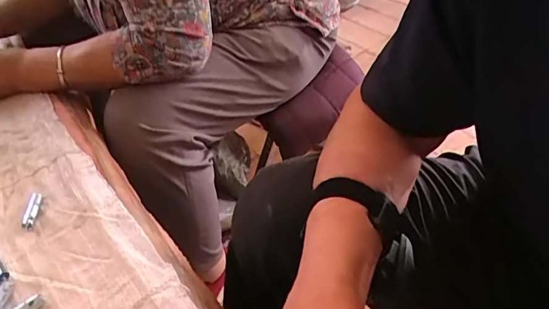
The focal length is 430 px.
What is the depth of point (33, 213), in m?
0.436
